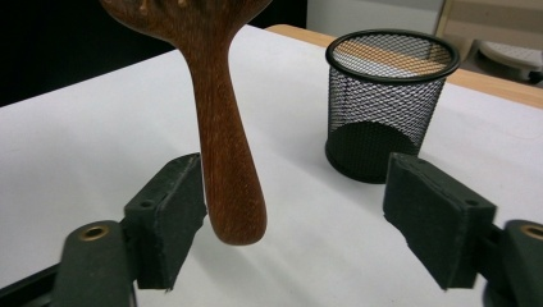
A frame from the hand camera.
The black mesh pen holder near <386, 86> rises 9.8cm from the table.
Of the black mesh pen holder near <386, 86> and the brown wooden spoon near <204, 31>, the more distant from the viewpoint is the black mesh pen holder.
